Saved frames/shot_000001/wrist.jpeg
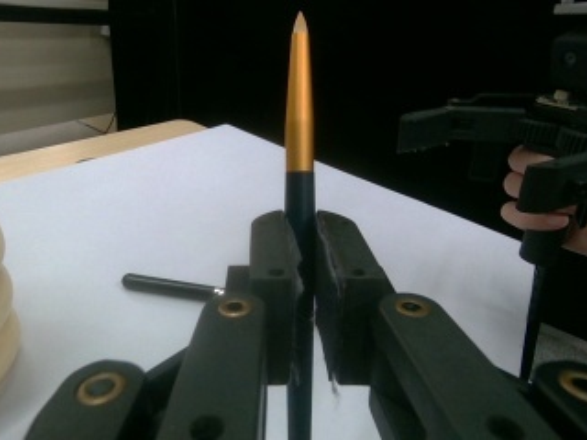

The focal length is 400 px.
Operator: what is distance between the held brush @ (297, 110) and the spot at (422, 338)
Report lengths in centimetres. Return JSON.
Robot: {"result_cm": 5.1}
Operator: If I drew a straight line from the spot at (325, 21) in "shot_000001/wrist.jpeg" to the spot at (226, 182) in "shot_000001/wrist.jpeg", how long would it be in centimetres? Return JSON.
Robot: {"result_cm": 72.0}
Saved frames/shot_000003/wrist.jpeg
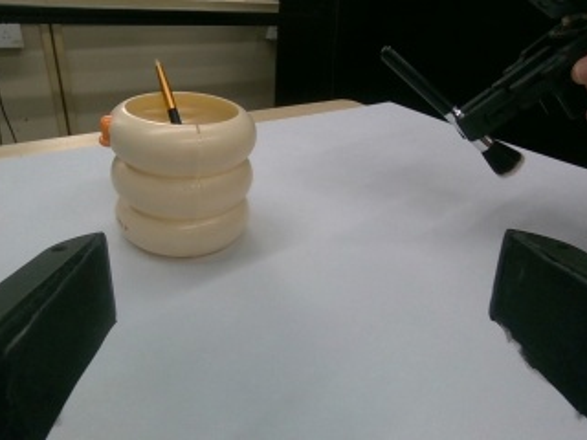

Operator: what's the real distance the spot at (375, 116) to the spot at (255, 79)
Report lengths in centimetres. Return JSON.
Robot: {"result_cm": 138.4}
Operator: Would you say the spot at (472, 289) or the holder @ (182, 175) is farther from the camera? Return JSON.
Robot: {"result": "spot at (472, 289)"}
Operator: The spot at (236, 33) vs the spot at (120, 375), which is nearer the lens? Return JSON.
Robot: {"result": "spot at (120, 375)"}
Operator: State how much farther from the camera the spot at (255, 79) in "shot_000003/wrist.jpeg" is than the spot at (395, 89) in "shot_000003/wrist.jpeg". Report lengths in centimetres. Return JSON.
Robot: {"result_cm": 56.7}
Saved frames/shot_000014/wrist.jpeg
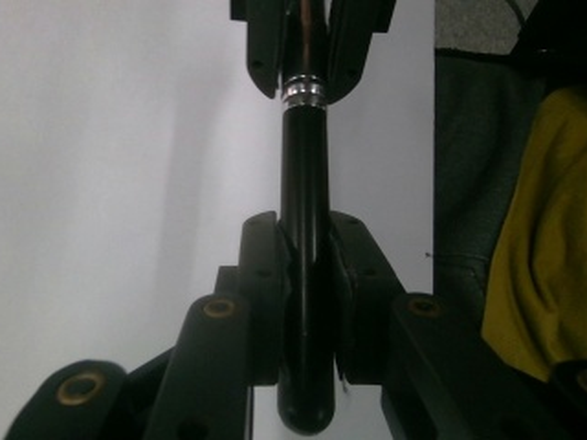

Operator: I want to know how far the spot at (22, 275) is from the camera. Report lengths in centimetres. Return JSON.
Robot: {"result_cm": 14.3}
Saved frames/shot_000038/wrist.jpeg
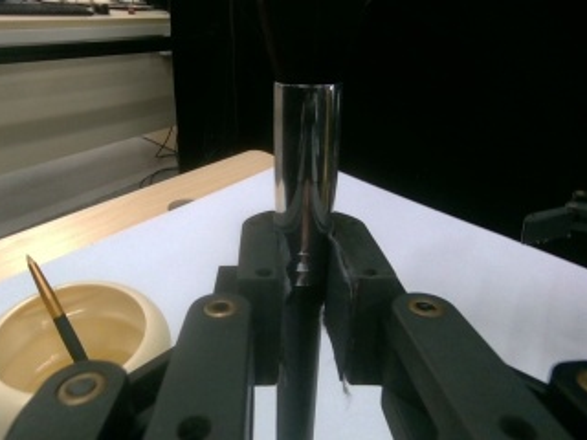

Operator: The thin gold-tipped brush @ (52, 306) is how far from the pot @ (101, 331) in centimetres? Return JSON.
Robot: {"result_cm": 3.9}
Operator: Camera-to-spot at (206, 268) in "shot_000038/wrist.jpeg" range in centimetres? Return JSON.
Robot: {"result_cm": 42.0}
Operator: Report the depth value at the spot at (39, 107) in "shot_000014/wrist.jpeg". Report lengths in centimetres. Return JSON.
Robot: {"result_cm": 16.2}
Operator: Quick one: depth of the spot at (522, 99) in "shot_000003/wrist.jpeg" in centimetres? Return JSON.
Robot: {"result_cm": 31.2}
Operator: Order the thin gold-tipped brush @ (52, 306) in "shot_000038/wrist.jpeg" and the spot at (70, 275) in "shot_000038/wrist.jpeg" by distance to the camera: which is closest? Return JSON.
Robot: {"result": "thin gold-tipped brush @ (52, 306) in \"shot_000038/wrist.jpeg\""}
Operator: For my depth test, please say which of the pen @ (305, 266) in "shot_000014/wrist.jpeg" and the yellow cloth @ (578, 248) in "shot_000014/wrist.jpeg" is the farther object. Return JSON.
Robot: {"result": "yellow cloth"}
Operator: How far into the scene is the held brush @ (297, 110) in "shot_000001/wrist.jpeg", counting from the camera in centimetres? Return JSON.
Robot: {"result_cm": 8.6}
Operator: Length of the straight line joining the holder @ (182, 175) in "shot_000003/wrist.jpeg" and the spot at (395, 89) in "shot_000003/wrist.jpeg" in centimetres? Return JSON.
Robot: {"result_cm": 123.0}
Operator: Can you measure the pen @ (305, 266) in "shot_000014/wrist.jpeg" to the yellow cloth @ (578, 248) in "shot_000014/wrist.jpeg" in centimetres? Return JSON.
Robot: {"result_cm": 21.3}
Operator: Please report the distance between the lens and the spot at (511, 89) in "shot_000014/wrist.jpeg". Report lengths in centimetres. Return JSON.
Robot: {"result_cm": 28.8}
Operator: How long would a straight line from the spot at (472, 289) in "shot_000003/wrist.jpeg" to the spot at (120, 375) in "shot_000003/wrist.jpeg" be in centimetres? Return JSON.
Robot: {"result_cm": 24.6}
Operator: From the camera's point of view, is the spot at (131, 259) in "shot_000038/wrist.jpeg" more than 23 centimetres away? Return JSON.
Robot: {"result": true}
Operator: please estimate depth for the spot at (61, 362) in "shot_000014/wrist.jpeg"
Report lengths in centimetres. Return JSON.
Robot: {"result_cm": 13.8}
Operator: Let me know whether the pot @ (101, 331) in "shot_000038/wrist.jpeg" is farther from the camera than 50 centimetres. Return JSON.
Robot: {"result": false}
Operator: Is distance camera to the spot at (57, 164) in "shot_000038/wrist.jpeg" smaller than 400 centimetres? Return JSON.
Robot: {"result": true}
